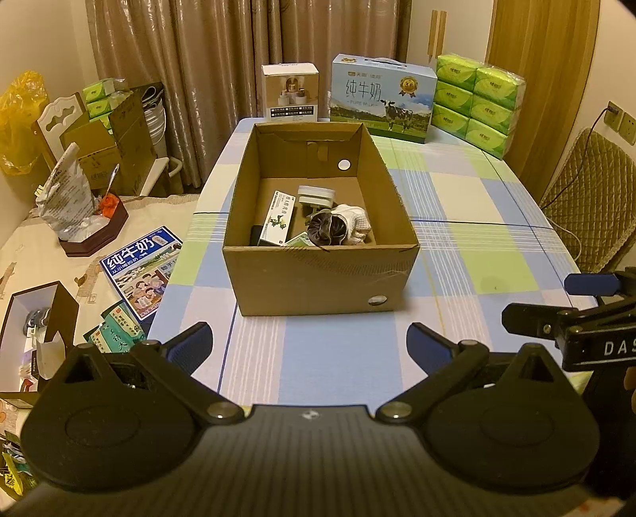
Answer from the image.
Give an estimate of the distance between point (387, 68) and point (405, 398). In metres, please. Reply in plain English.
The actual distance between point (387, 68) and point (405, 398) is close to 0.766 metres.
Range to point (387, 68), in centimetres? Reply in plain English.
Relative to the camera, point (387, 68) sits at a depth of 62.1 centimetres.
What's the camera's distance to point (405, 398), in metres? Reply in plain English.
The camera is separated from point (405, 398) by 0.064 metres.
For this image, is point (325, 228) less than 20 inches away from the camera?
Yes.
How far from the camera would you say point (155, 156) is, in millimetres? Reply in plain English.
The camera sees point (155, 156) at a depth of 1367 millimetres.
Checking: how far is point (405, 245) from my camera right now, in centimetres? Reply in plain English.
Measured from the camera, point (405, 245) is 30.6 centimetres away.
